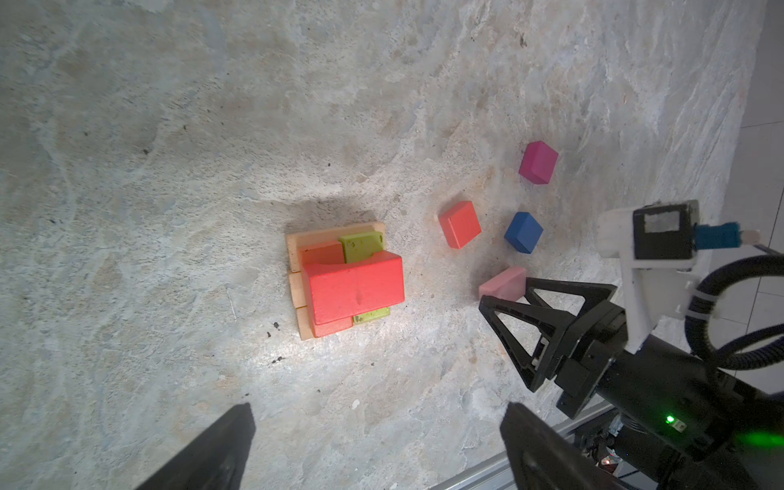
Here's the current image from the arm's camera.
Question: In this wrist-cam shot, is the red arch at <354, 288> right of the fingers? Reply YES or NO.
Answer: NO

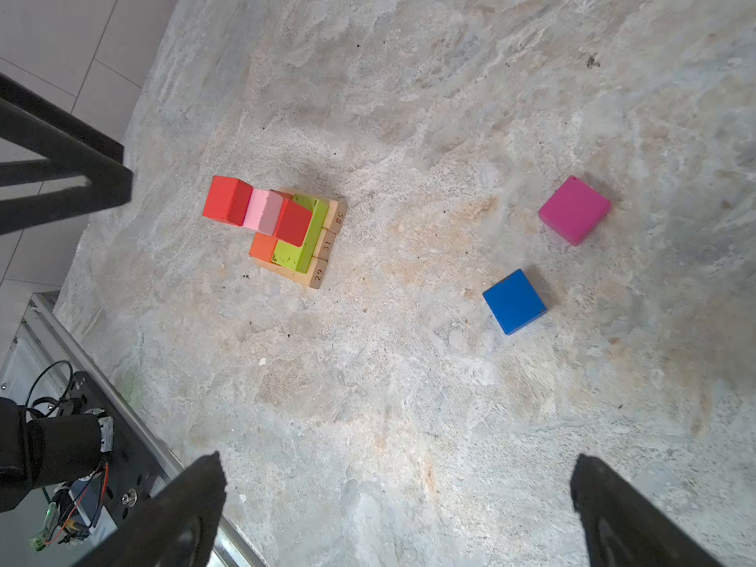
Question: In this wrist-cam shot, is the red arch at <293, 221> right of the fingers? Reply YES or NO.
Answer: NO

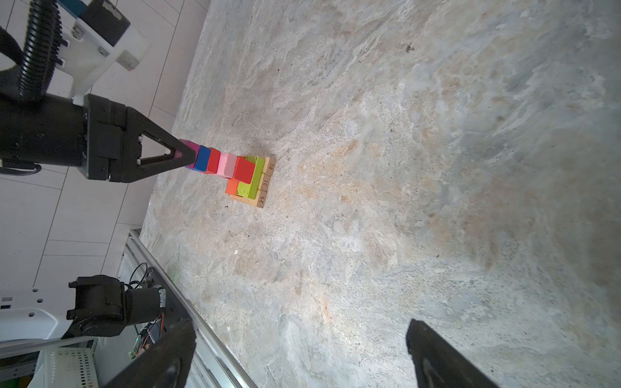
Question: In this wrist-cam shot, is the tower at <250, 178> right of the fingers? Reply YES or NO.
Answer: NO

